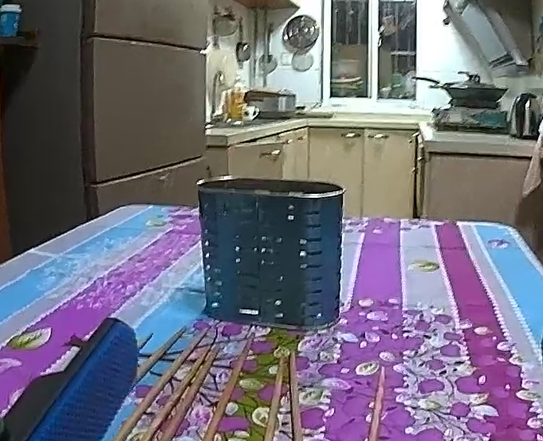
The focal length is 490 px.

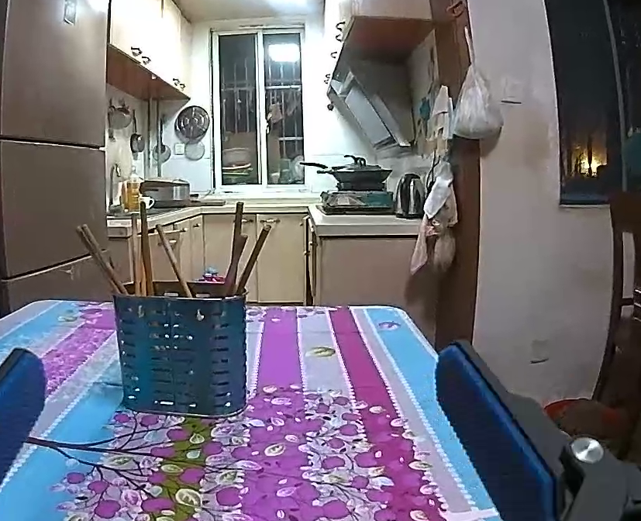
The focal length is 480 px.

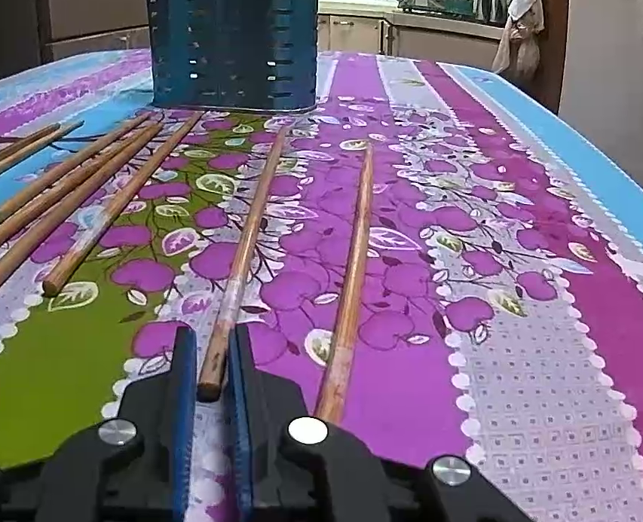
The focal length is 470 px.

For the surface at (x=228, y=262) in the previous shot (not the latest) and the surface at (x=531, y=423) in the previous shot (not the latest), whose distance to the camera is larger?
The surface at (x=228, y=262) in the previous shot (not the latest)
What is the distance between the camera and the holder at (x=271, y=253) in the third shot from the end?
0.47 metres
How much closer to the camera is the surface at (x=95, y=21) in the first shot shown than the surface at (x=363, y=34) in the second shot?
1.02 metres
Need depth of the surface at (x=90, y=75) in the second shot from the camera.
1.31 metres
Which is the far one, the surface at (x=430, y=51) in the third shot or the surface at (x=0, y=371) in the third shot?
The surface at (x=430, y=51) in the third shot
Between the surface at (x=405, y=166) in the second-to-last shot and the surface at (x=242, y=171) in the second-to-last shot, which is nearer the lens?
The surface at (x=405, y=166) in the second-to-last shot
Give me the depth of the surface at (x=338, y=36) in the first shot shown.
3.70 metres
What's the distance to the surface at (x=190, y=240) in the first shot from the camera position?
0.79 metres
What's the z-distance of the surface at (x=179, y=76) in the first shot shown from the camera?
1.40 metres
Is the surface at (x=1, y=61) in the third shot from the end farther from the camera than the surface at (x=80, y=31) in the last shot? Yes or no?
Yes
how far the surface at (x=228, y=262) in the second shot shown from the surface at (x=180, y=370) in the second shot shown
2.97 metres
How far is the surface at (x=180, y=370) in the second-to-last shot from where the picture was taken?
0.49 metres
